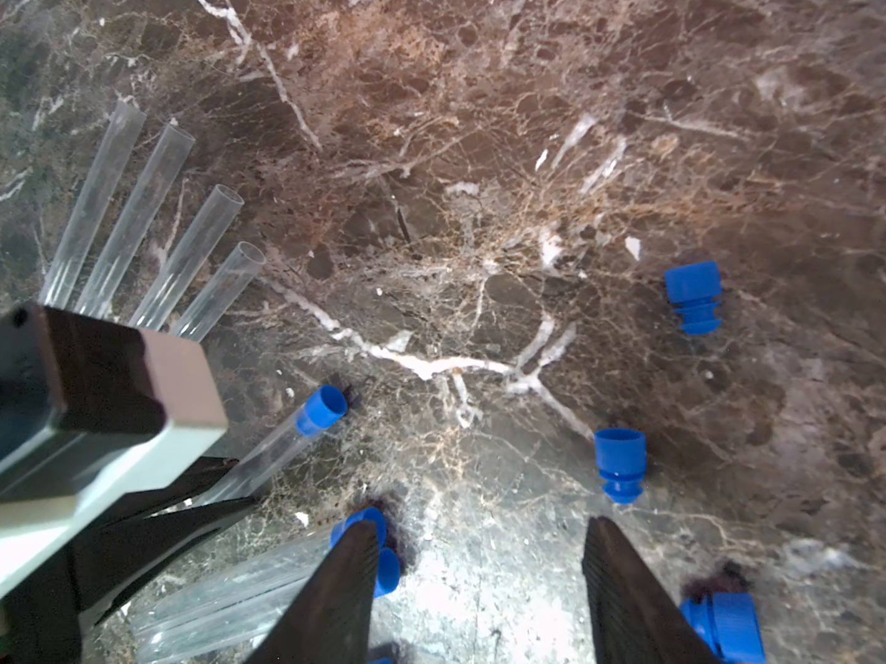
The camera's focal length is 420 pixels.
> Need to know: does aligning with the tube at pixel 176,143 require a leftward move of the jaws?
Yes
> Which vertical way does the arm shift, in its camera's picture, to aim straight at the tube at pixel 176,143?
Up
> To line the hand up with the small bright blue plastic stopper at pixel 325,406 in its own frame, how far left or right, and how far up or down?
66 mm left, then 32 mm down
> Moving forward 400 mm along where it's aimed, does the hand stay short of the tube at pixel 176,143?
No
